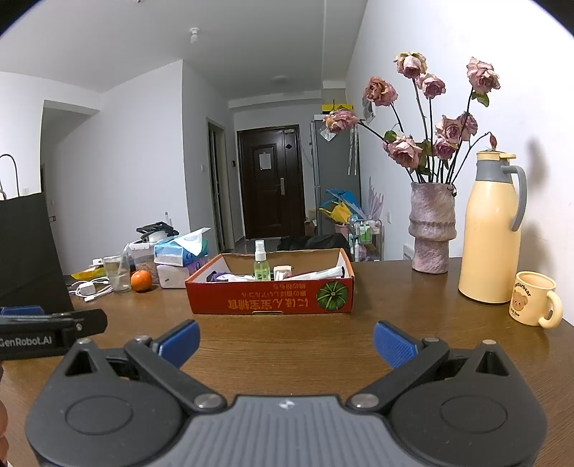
- How far away does the spot at pixel (x=134, y=141) sit from the point where this was shot? Reply in plain English.
- Approximately 2.64 m.
- Measure the spot at pixel (x=109, y=199) to the spot at pixel (x=134, y=141), straight line. Reply in plain English.
- Looks like 0.82 m.
- Depth to the spot at pixel (x=335, y=155), please. Reply in plain English.
- It's 3.01 m away.
- Need to know the nearer one: the spot at pixel (x=251, y=383) or the spot at pixel (x=239, y=125). Reply in plain English.
- The spot at pixel (x=251, y=383).
- In this picture, how far from the camera is the spot at pixel (x=179, y=117)? Reply in plain English.
- That's 2.57 m.
